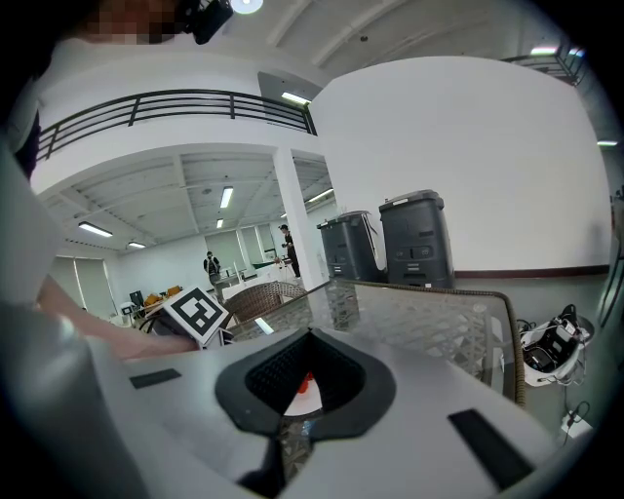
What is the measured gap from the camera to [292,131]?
194.8 cm

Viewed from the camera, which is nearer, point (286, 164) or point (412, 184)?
point (412, 184)

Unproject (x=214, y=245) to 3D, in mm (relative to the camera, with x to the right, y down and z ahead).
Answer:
(-3249, -320, 4442)

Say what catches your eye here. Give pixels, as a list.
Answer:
- strawberry (305, 384)
- plate (304, 404)

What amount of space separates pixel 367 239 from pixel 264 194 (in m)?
3.284

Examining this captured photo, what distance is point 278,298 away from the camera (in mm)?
819

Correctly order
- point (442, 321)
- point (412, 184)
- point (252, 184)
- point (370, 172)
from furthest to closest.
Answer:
point (252, 184) > point (370, 172) > point (412, 184) > point (442, 321)

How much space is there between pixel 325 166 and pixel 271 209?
8.392 feet

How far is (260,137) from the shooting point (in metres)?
1.645

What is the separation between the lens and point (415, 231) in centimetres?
101.6

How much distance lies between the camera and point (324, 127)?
6.941ft

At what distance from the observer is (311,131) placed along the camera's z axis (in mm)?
2312

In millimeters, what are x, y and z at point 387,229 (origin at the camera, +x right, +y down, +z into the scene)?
(676, -223, 1216)

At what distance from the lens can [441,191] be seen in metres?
1.232

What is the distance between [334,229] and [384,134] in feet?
4.736

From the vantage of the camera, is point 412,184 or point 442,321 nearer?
point 442,321

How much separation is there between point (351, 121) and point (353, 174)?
0.856 meters

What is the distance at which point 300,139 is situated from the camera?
204.4 centimetres
